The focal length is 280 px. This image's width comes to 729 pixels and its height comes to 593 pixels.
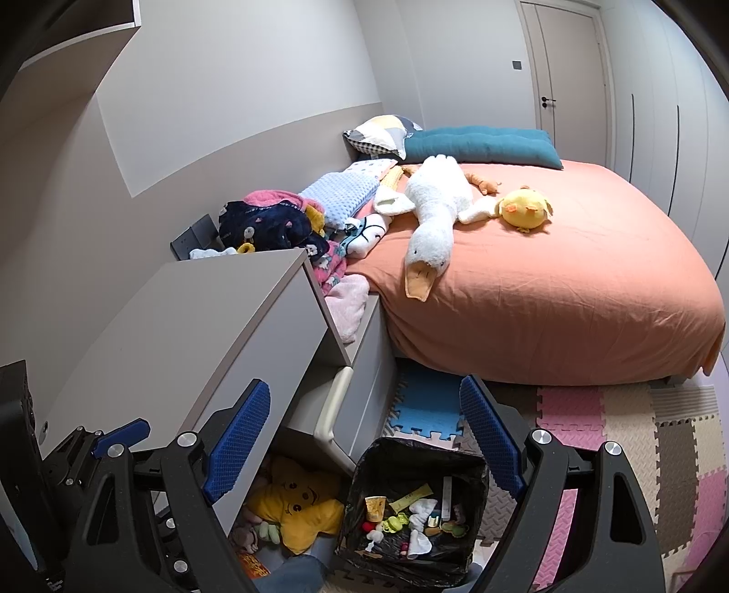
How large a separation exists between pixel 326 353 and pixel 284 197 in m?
0.495

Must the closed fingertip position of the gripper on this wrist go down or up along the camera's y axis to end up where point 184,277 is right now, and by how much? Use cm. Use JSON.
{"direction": "up", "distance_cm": 10.1}

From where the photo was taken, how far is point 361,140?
5.238ft

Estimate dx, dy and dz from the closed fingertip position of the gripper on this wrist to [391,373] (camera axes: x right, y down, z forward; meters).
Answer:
(0.097, 0.208, 0.886)

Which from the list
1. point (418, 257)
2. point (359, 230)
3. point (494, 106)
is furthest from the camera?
point (494, 106)

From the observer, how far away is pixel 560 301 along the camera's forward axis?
2.158 ft

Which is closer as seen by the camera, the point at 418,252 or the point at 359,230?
the point at 418,252

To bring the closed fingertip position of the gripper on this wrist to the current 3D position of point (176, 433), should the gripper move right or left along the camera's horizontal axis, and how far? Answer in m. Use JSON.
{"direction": "left", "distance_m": 0.206}

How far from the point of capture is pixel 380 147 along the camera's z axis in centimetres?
160.9

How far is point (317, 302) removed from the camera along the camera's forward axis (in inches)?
20.34

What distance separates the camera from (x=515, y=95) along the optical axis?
6.011 ft

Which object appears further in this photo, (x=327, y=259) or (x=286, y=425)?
(x=327, y=259)

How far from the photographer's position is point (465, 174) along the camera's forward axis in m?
1.305

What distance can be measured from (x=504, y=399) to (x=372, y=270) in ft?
2.183

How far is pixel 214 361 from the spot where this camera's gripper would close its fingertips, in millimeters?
255

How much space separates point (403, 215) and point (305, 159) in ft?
1.995

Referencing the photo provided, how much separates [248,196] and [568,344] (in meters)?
1.095

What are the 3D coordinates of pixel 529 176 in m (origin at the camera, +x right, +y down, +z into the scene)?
(0.928, -0.738, 1.259)

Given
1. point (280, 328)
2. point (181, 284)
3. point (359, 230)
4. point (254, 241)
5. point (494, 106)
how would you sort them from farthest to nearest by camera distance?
1. point (494, 106)
2. point (359, 230)
3. point (254, 241)
4. point (181, 284)
5. point (280, 328)

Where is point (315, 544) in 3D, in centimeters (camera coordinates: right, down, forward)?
(-15.9, 75.5, 64.0)

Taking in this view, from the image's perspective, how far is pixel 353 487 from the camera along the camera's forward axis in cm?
61.2

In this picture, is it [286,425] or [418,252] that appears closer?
[286,425]

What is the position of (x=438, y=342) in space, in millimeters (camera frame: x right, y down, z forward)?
(237, 113, 874)

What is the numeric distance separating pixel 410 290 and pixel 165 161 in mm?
807

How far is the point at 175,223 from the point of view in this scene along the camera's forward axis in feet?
2.124

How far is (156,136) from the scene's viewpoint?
0.512 meters

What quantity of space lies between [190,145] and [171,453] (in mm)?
928
